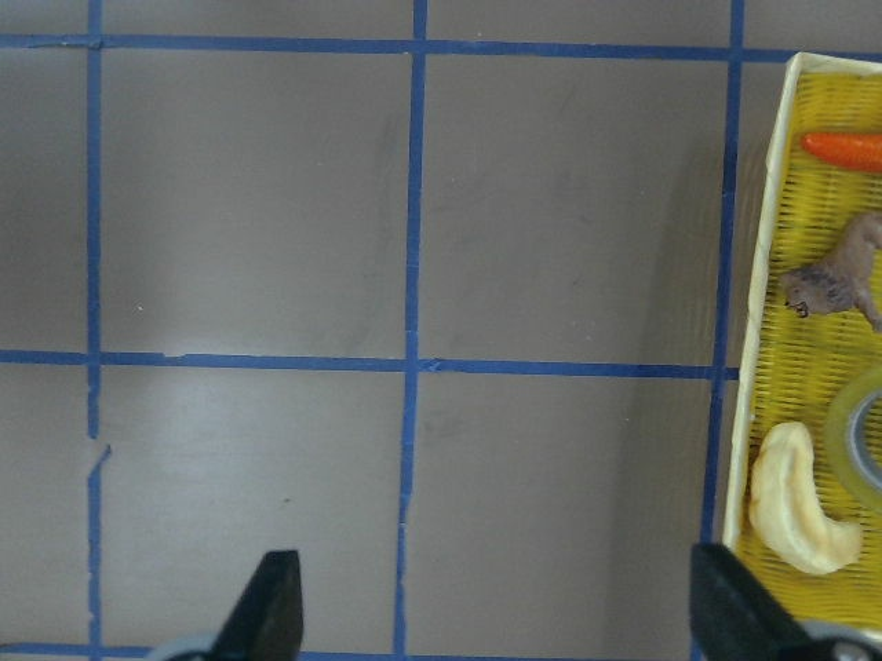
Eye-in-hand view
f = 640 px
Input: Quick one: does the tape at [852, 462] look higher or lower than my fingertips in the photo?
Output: Higher.
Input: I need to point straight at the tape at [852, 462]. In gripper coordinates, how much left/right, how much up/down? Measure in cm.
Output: Right by 28.2 cm / down by 6.7 cm.
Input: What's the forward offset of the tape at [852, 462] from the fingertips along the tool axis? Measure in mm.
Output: 300 mm.
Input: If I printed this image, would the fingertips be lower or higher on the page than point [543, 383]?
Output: Lower.
